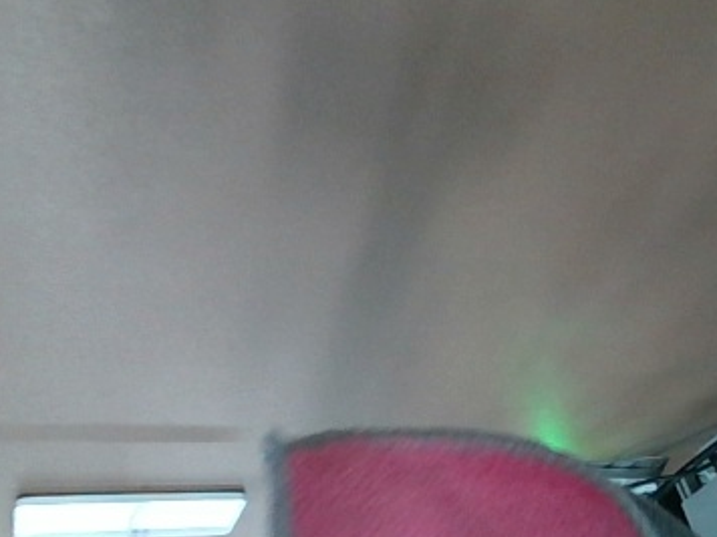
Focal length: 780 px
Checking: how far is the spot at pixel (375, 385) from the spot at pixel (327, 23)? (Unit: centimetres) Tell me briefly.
I'd say 39.4 cm.
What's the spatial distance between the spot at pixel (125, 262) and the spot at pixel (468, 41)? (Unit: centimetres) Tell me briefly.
It comes to 27.2 cm.
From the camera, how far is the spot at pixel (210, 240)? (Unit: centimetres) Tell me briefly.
The camera is 54.1 cm from the spot at pixel (210, 240).
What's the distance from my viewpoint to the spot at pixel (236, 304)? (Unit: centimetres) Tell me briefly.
The camera is 60.2 cm from the spot at pixel (236, 304).
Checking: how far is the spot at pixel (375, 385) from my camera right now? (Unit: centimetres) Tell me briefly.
About 73.5 cm.
